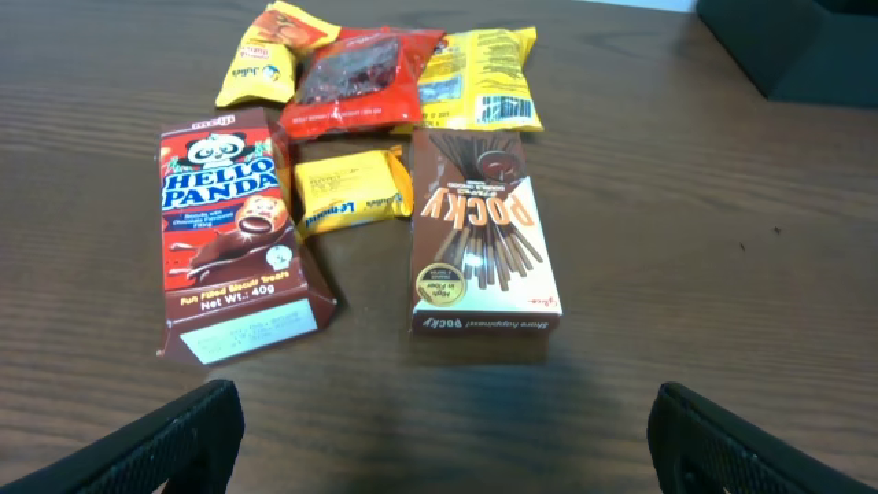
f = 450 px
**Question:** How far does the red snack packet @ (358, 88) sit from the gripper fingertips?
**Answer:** It measures 10.6 in.

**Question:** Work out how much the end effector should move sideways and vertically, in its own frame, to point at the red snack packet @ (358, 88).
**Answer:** Go 2.3 in left and 1.4 in up.

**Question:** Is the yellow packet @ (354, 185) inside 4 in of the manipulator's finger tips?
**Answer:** no

